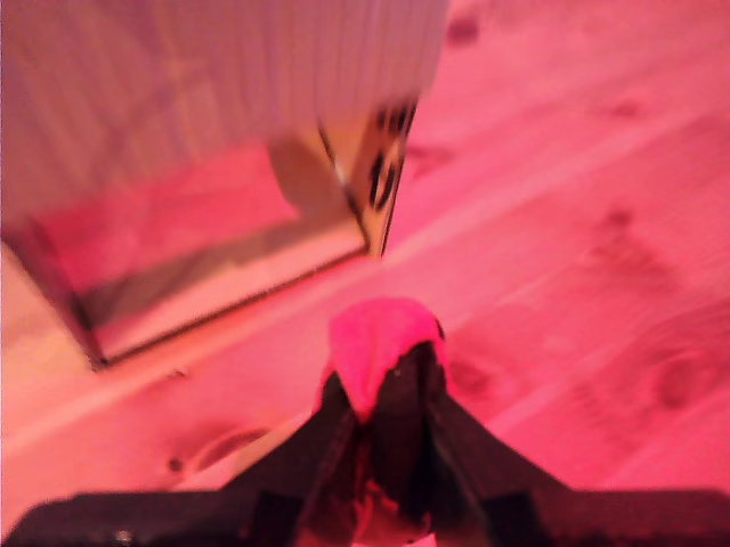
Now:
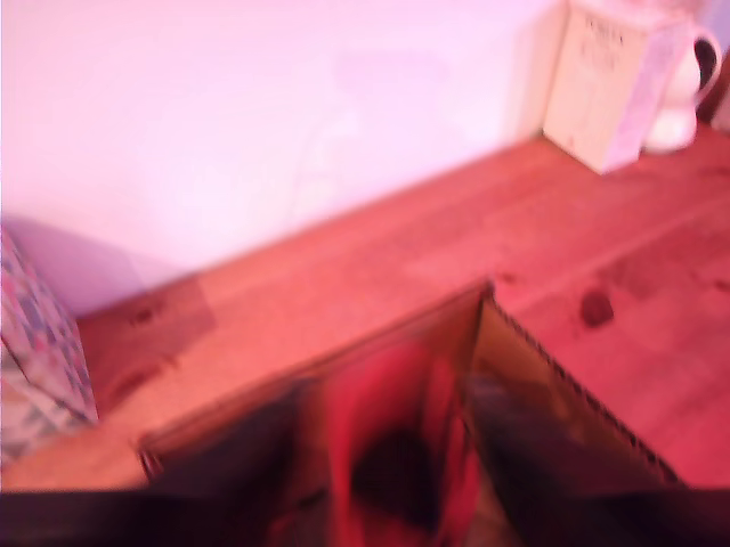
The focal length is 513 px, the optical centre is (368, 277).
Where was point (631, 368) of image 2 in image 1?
[486, 81]
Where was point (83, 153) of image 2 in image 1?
out of view
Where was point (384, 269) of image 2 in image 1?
out of view
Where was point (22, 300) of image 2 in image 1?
out of view
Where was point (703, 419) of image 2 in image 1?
[546, 124]
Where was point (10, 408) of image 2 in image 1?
out of view
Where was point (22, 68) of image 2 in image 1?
out of view
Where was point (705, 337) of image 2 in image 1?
[563, 65]
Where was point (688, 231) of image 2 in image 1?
out of view
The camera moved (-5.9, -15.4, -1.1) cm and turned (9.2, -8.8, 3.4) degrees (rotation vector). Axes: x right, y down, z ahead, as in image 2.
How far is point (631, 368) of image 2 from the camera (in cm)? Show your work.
In image 1: (486, 81)
Lens distortion: small
Without the rotation = (486, 81) rotated by (-9.2, 8.8, -3.4) degrees = (555, 155)
Shift in y = 155 - 368 = -213 px
Pixels from centre = 155 - 277 = -122 px
Depth = (focal length · move down - pixels from centre · move ahead) / shift = (513 · (-15.4) - (-122) · (-1.1)) / (-213) = (-7900.2 - 134.2) / (-213) = -8034.4 / (-213) = 37.7 cm
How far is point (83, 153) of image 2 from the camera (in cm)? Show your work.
In image 1: out of view, so can't triangulate
Estimated depth ≈ 34.8 cm
